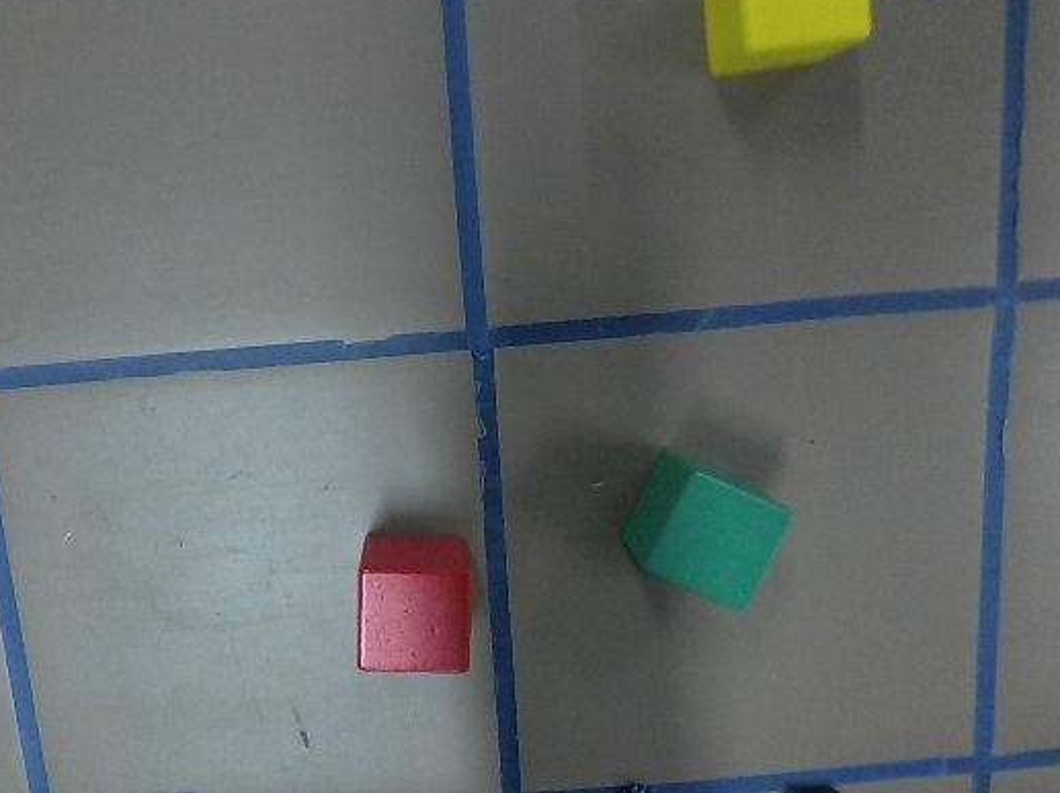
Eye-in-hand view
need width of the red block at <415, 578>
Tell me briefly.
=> The breadth of the red block at <415, 578> is about 0.048 m.
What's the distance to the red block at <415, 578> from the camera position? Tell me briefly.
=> The z-distance from the camera to the red block at <415, 578> is 0.407 m.
